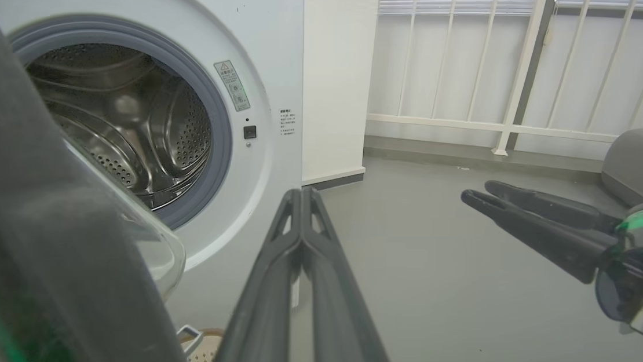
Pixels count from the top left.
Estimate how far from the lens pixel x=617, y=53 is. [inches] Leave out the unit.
57.1

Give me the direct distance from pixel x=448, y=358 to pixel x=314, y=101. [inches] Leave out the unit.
37.8

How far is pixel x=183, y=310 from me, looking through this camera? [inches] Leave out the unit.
21.4

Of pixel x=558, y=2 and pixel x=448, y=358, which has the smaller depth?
pixel x=448, y=358

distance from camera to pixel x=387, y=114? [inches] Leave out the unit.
77.2

